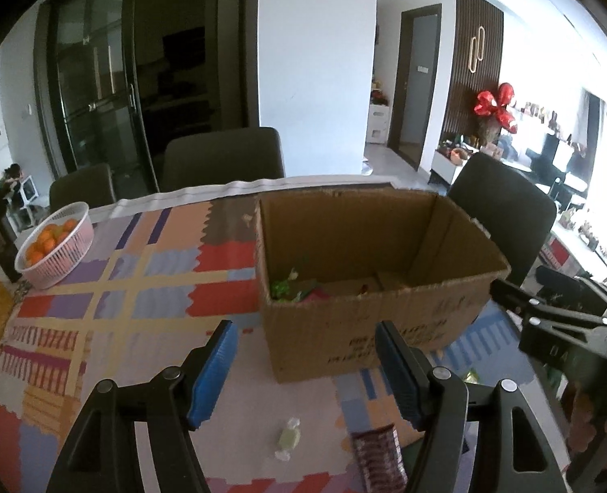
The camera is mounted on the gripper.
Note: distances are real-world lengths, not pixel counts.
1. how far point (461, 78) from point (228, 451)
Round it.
2.84 m
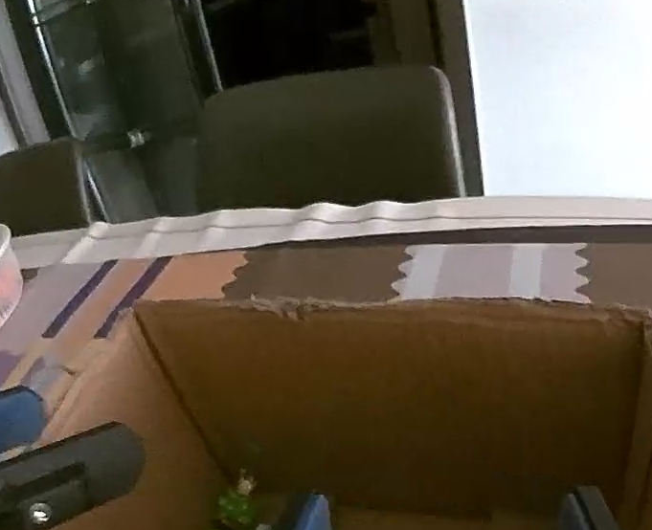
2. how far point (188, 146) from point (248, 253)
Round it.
1.32 m
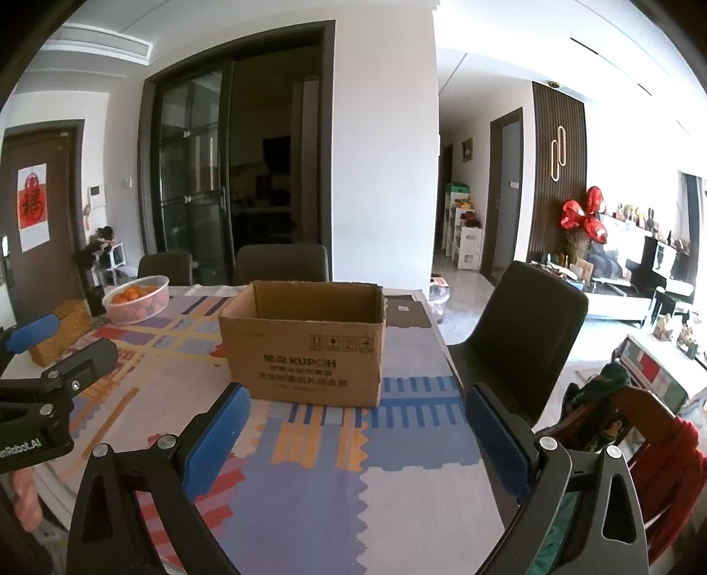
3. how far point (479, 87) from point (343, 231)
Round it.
2.57 m
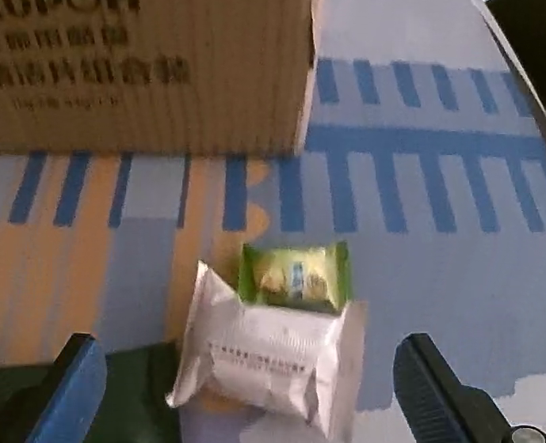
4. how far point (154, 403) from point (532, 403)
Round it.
0.14 m
